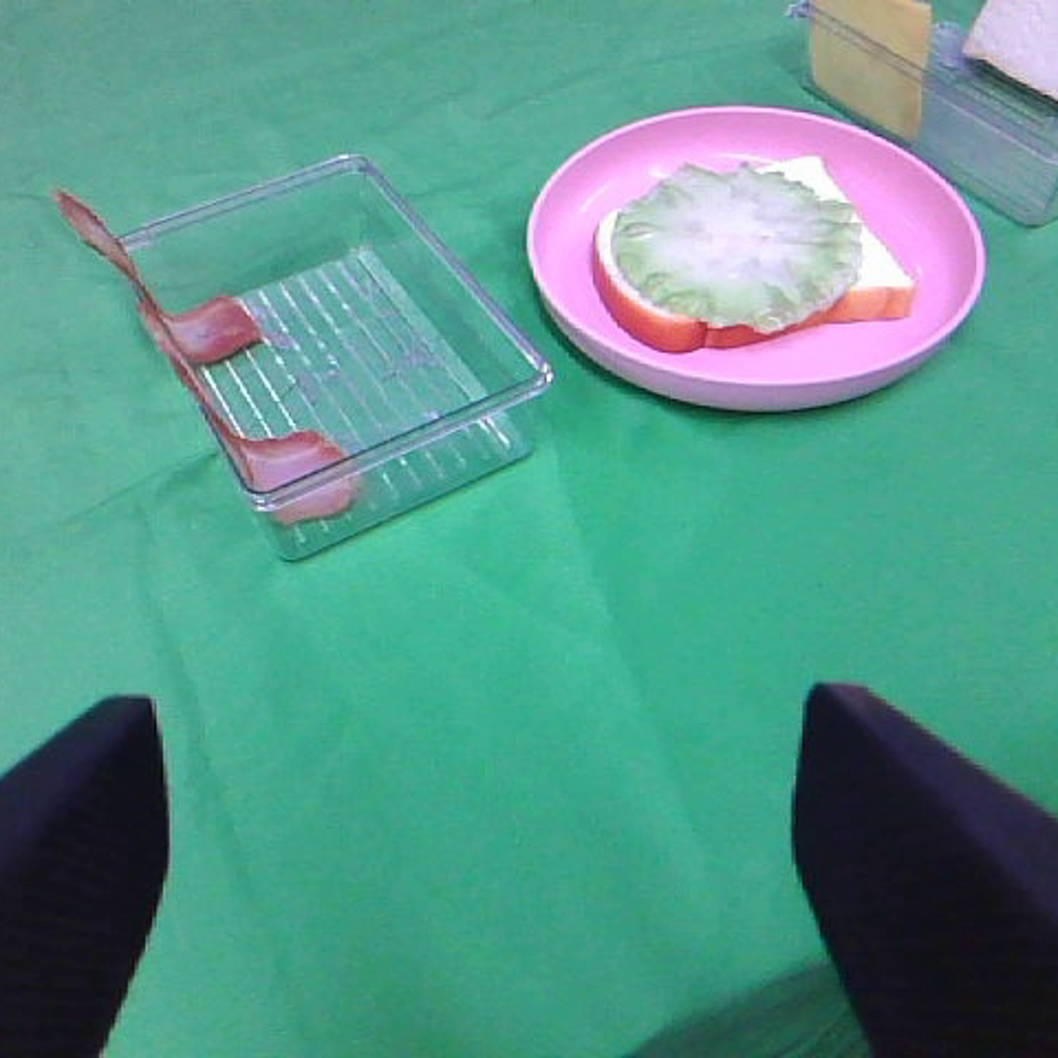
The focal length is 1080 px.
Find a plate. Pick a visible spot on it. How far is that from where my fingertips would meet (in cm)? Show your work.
Where the fingertips would meet: pixel (475, 766), depth ≈ 12.1 cm
Plate: pixel (836, 362), depth ≈ 49.7 cm
Ahead = object depth - fingertip depth = 49.7 - 12.1 = 37.6 cm
Right of the fingertips ≈ 16.4 cm
Down from the fingertips ≈ -8.6 cm
Total distance = √(ahead² + right² + down²) = √(37.6² + 16.4² + (-8.6)²) = 41.9 cm
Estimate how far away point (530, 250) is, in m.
0.524
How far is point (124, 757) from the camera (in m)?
0.106
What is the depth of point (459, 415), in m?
0.429
